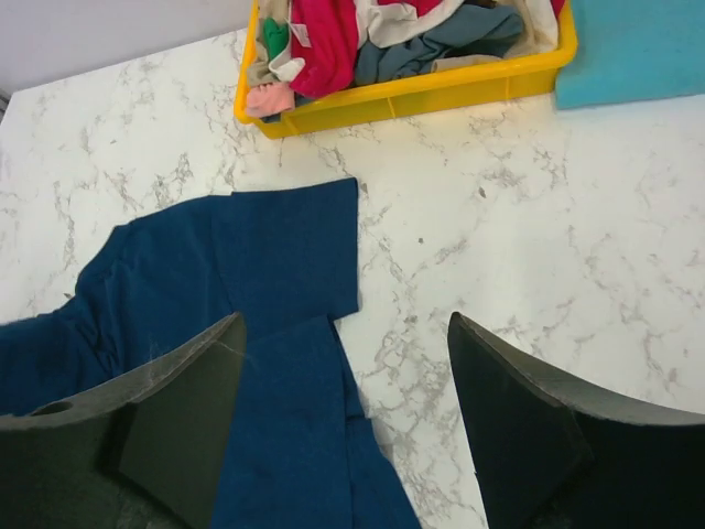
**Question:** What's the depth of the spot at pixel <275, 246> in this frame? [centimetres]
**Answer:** about 49.4 centimetres

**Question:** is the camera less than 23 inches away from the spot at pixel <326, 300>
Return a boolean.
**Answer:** true

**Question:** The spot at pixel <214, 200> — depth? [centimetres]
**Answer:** about 54.4 centimetres

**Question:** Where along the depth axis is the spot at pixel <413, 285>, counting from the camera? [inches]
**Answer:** about 16.9 inches

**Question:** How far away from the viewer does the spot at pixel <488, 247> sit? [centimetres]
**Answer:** about 42.1 centimetres

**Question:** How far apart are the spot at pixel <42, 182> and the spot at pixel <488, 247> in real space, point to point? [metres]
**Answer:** about 0.685 metres

